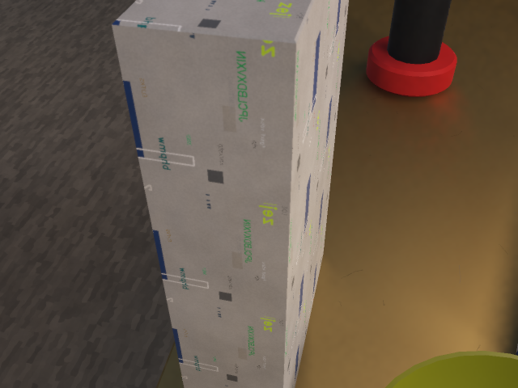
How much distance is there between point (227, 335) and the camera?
27.9cm

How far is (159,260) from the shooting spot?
25.1 centimetres

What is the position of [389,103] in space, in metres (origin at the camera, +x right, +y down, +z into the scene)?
(0.160, -0.111, 0.670)

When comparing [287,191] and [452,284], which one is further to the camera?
[452,284]

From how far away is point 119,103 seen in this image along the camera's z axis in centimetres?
241.1

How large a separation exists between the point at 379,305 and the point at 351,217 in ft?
0.340

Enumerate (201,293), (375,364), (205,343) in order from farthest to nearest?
(375,364) > (205,343) > (201,293)

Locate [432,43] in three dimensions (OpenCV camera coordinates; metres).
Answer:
(0.209, -0.181, 0.656)

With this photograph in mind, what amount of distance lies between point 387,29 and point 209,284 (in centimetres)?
67.6

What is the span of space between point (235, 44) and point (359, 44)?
659 mm

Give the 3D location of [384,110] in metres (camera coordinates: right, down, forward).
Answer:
(0.152, -0.101, 0.659)

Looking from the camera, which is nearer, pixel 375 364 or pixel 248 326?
pixel 248 326

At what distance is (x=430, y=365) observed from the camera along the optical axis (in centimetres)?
33.3

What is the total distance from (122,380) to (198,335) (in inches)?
48.91

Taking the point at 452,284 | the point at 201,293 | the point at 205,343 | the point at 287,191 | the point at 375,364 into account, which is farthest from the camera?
the point at 452,284

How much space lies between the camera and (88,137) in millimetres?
2217

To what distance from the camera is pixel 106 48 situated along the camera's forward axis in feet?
9.203

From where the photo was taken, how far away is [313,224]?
331mm

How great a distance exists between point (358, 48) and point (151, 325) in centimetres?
105.3

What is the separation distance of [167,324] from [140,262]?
260mm

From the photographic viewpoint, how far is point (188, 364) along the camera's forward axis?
308 millimetres

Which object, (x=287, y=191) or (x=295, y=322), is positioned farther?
(x=295, y=322)

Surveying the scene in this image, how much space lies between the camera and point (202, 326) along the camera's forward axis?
278 millimetres
